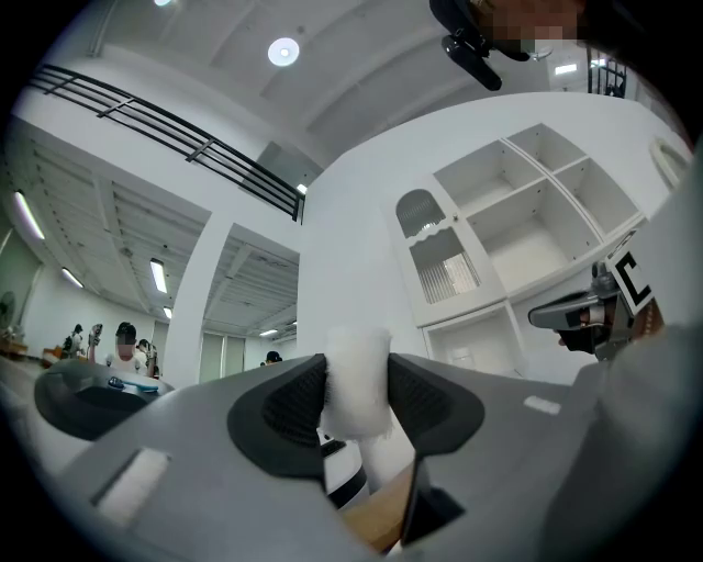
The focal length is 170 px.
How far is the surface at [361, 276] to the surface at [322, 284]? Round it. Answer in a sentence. The distance from the surface at [361, 276] to the surface at [322, 284] is 0.4 m.
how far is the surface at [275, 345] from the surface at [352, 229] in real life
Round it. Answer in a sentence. The Euclidean distance from the surface at [352, 229] to the surface at [275, 345] measures 6.4 m.
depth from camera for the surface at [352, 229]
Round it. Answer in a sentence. The depth of the surface at [352, 229] is 1.3 m.
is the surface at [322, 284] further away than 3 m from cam no
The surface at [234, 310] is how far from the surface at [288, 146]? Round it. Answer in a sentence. The direct distance between the surface at [288, 146] and the surface at [234, 310] works out to 3.8 m.
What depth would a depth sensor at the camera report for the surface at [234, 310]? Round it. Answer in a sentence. The surface at [234, 310] has a depth from the camera of 3.5 m.
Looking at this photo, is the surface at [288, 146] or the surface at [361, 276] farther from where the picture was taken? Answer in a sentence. Measured from the camera, the farther of the surface at [288, 146] and the surface at [361, 276] is the surface at [288, 146].
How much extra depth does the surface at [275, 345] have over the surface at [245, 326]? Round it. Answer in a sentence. Subtracting the depth of the surface at [245, 326] from that of the surface at [275, 345] gives 1.3 m.
